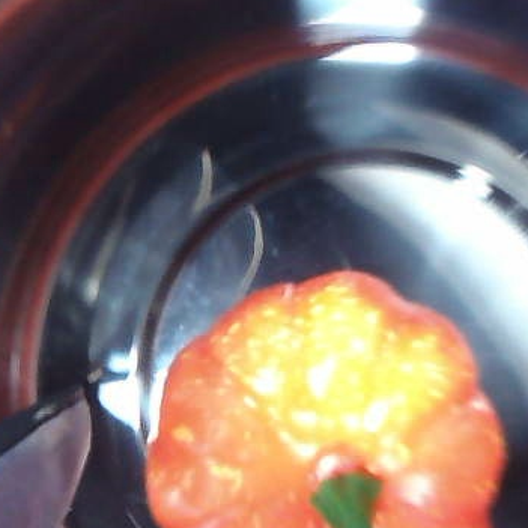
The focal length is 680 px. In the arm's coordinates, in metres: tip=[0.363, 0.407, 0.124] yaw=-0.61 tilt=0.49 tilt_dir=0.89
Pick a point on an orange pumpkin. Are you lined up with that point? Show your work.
Orange pumpkin: pixel (325, 426)
Where the gripper would land: (327, 403)
Error right in the picture ≈ -0.001 m
Error up in the picture ≈ -0.004 m
Picture right, in the arm's axes = (cos(yaw), sin(yaw)) = (cos(-0.61), sin(-0.61)) = (0.820, -0.573)
Picture up, in the arm's axes = (-sin(yaw), cos(yaw)) = (0.573, 0.820)
Move = error right × picture right + error up × picture up = -0.001 × (0.820, -0.573) + (-0.004) × (0.573, 0.820) = (-0.003, -0.003) m
Target = tip + move = (0.363, 0.407) + (-0.003, -0.003) = (0.360, 0.404) m
Distance to move = √((-0.003)² + (-0.003)²) = 0.004 m
Lined up (within 0.02 m)? 0.004 < 0.02, so yes
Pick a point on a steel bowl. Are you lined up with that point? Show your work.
Steel bowl: pixel (467, 94)
Where the gripper would land: (327, 403)
Error right in the picture ≈ 0.040 m
Error up in the picture ≈ 0.083 m
Picture right, in the arm's axes = (cos(yaw), sin(yaw)) = (cos(-0.61), sin(-0.61)) = (0.820, -0.573)
Picture up, in the arm's axes = (-sin(yaw), cos(yaw)) = (0.573, 0.820)
Move = error right × picture right + error up × picture up = 0.040 × (0.820, -0.573) + 0.083 × (0.573, 0.820) = (0.080, 0.045) m
Target = tip + move = (0.363, 0.407) + (0.080, 0.045) = (0.443, 0.452) m
Distance to move = √(0.080² + 0.045²) = 0.092 m
Lined up (within 0.02 m)? 0.092 ≥ 0.02, so no
